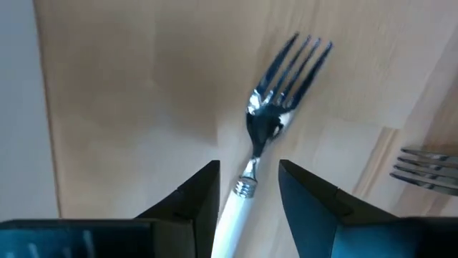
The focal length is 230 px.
The axial distance from the jaws to the fork seen at x=426, y=168 is 0.02 meters.
Centering the tool tip on the fork seen at x=426, y=168 calls for a sideways translation of 0.11 meters to the right.
